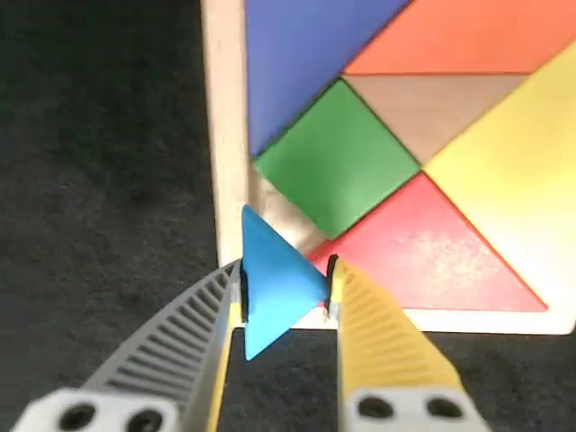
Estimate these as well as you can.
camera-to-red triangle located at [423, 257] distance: 5 inches.
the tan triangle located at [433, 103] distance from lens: 4 inches.
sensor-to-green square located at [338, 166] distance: 5 inches.
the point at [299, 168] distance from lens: 5 inches.
